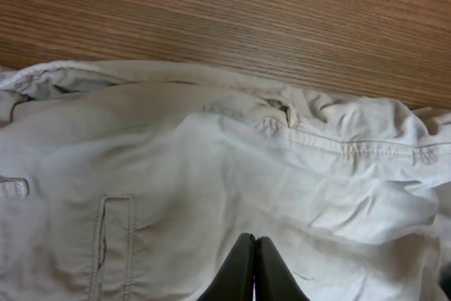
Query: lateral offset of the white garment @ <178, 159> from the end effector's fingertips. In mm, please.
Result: Left 52 millimeters
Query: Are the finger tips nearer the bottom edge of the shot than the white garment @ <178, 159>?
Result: Yes
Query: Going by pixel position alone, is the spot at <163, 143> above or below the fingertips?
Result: Above
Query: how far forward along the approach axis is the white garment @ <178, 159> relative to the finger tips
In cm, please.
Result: About 8.9 centimeters
